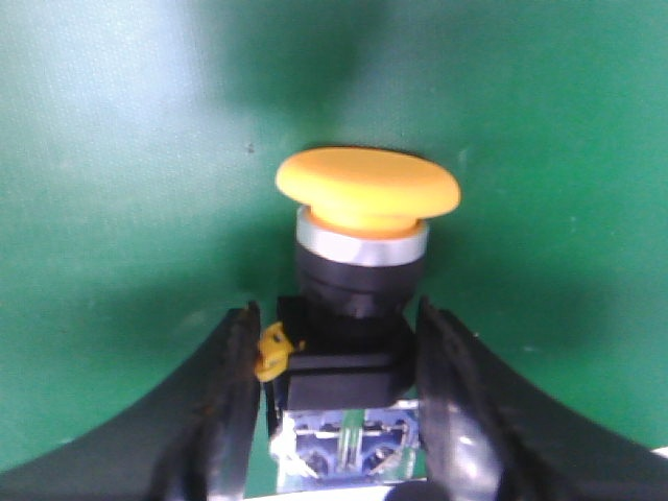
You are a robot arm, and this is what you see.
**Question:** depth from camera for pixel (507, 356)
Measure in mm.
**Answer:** I'd estimate 150 millimeters.

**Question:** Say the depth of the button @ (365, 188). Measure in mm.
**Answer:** It's about 110 millimeters away.

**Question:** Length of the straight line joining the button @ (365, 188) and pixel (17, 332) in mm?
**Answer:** They're about 100 millimeters apart.

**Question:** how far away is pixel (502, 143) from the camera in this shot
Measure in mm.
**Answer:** Approximately 127 millimeters.

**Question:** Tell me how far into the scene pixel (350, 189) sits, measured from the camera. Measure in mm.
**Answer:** Somewhere near 110 millimeters.

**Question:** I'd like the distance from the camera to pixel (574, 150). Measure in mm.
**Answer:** It's 130 millimeters away.

